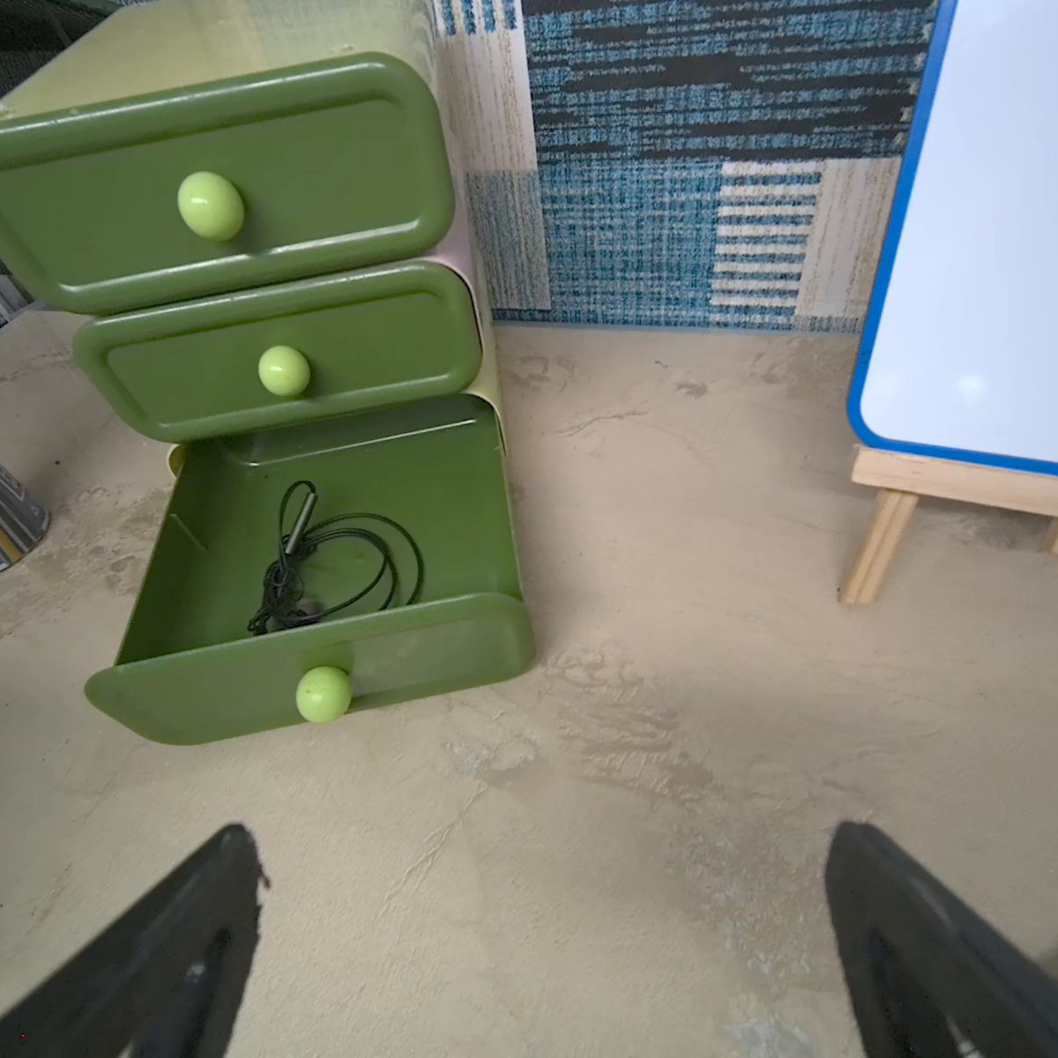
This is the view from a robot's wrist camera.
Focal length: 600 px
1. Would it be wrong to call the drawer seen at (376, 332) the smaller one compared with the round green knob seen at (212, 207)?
yes
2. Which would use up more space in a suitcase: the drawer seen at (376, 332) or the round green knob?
the drawer
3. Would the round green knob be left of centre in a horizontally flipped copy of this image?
no
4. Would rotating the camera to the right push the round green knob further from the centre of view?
yes
